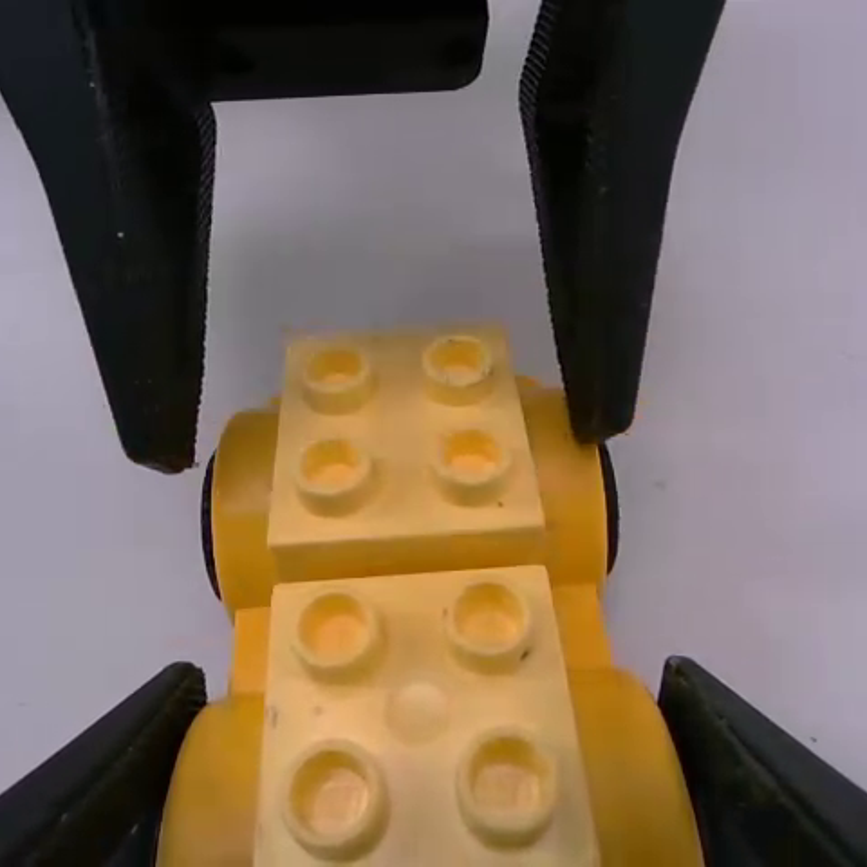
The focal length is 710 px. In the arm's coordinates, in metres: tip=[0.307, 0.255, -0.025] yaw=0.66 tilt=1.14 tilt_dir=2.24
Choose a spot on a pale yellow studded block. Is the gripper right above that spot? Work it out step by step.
Pale yellow studded block: pixel (405, 468)
Where the gripper would land: (429, 701)
Error right in the picture: about -0.002 m
Error up in the picture: about 0.020 m
Picture right, in the arm's axes = (cos(yaw), sin(yaw)) = (cos(0.66), sin(0.66)) = (0.790, 0.613)
Picture up, in the arm's axes = (-sin(yaw), cos(yaw)) = (-0.613, 0.790)
Move = error right * picture right + error up * picture up = -0.002 * (0.790, 0.613) + 0.020 * (-0.613, 0.790) = (-0.014, 0.015) m
Goal = tip + move = (0.307, 0.255) + (-0.014, 0.015) = (0.293, 0.270) m
Length of the move = sqrt((-0.014)^2 + 0.015^2) = 0.021 m
Lined up (within 0.02 m)? 0.021 >= 0.02, so no
